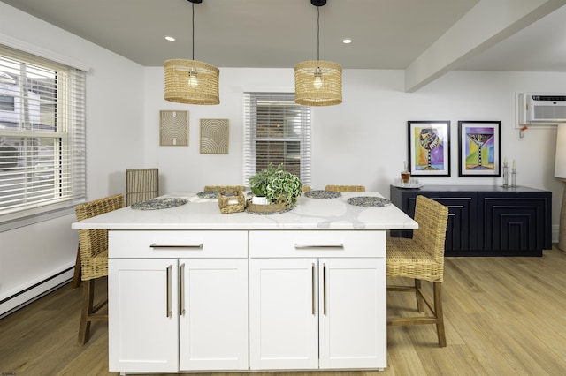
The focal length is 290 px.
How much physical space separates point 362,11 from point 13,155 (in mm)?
3156

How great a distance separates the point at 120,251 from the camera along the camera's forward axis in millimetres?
1559

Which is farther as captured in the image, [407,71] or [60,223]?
[407,71]

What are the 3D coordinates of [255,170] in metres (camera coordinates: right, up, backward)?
(-0.40, 0.25, -4.10)

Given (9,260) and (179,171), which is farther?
(179,171)

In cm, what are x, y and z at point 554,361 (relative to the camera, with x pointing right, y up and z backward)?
(167, -106, -176)

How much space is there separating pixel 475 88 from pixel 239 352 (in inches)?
173

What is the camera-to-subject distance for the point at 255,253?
1.58 meters

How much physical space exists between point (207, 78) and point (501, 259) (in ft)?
12.9

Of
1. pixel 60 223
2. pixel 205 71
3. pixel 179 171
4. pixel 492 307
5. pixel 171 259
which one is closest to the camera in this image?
pixel 171 259

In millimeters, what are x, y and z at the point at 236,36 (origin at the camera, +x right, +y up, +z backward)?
(-474, 1547, -2932)

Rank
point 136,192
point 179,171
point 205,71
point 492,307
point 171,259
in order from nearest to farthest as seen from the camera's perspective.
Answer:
point 171,259, point 205,71, point 492,307, point 136,192, point 179,171

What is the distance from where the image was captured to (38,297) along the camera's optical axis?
257 centimetres

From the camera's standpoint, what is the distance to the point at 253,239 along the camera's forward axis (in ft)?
5.16

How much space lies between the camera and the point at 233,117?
13.2ft

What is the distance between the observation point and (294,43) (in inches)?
121

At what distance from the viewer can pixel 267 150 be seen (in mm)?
4082

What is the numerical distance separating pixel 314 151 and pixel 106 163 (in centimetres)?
261

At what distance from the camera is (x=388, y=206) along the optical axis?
2027 millimetres

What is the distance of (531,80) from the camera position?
3.97m

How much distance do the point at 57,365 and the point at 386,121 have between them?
414cm

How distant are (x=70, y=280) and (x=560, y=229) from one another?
5.97 meters
